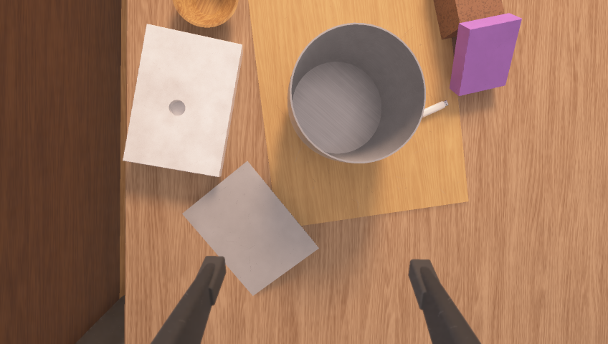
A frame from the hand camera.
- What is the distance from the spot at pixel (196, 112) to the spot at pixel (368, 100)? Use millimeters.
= 239
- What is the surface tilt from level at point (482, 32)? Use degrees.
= 36
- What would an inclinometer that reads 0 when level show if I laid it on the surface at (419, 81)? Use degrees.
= 89
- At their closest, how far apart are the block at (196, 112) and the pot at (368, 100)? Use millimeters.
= 71
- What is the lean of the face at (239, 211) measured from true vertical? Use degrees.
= 75
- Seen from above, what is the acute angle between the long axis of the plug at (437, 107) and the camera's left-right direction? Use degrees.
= 24
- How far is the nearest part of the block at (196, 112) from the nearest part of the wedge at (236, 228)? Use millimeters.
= 7
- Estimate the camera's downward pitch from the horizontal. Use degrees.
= 83
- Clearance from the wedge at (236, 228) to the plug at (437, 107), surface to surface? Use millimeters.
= 239
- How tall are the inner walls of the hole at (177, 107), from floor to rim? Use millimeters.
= 13
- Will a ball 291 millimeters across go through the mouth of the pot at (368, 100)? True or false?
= false
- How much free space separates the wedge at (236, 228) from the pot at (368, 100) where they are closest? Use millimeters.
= 74
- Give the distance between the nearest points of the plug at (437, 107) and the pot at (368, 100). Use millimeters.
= 56
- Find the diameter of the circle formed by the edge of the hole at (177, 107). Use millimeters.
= 21
